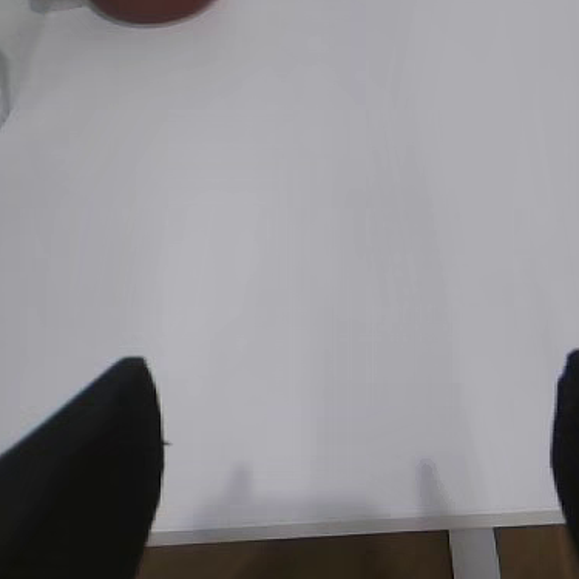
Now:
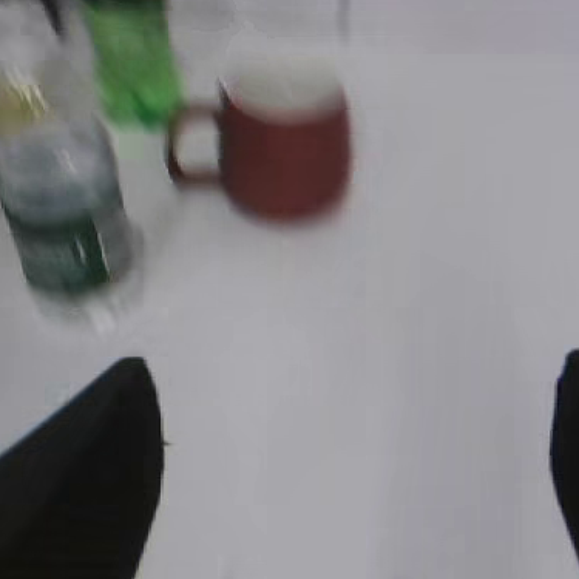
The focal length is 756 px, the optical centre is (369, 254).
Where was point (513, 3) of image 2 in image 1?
out of view
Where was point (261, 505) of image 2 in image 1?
[179, 291]
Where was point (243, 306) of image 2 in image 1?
[126, 107]
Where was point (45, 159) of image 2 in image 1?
out of view
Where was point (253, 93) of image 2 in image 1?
out of view
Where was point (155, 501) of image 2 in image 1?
on the gripper
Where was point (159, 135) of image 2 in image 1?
out of view
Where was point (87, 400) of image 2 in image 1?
on the gripper
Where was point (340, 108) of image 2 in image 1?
out of view
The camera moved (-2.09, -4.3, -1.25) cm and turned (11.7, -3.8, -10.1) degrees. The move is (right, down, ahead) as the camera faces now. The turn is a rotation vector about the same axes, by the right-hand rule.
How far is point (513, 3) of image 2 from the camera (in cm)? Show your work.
Same point in image 1: out of view, so can't triangulate
Depth ≈ 64.9 cm
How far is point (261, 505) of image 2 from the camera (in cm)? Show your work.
Same point in image 1: (179, 291)
Lens distortion: small
With the camera's turn undone = (179, 291) rotated by (-11.7, 3.8, 10.1) degrees = (210, 417)
Disparity in y = 417 - 505 = -88 px
Pixels from centre = 417 - 254 = 163 px
Depth = (focal length × move down - pixels from centre × move ahead) / disparity = (756 × (-4.3) - 163 × (-1.25)) / (-88) = (-3250.8 - (-203.75)) / (-88) = -3047.05 / (-88) = 34.6 cm
